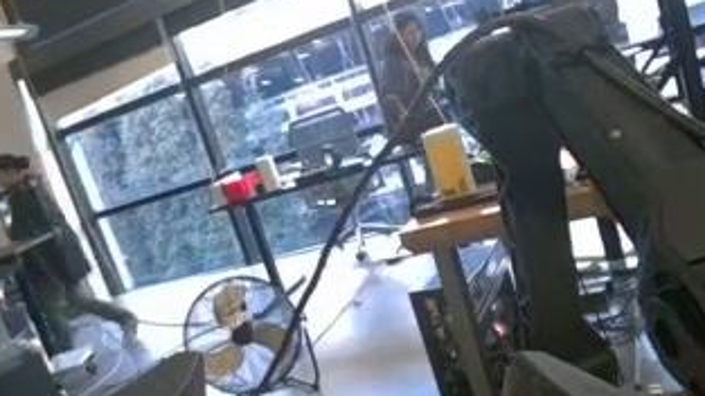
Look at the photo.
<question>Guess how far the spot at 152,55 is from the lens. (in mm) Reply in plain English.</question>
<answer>The spot at 152,55 is at a depth of 5206 mm.</answer>
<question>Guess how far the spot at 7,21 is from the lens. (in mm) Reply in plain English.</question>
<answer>The spot at 7,21 is at a depth of 5395 mm.</answer>
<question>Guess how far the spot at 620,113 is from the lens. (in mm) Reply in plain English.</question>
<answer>The spot at 620,113 is at a depth of 366 mm.</answer>
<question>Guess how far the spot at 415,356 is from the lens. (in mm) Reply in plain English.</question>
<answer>The spot at 415,356 is at a depth of 3257 mm.</answer>
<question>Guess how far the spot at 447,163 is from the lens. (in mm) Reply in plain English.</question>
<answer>The spot at 447,163 is at a depth of 2153 mm.</answer>
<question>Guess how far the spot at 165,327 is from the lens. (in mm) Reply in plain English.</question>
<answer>The spot at 165,327 is at a depth of 4786 mm.</answer>
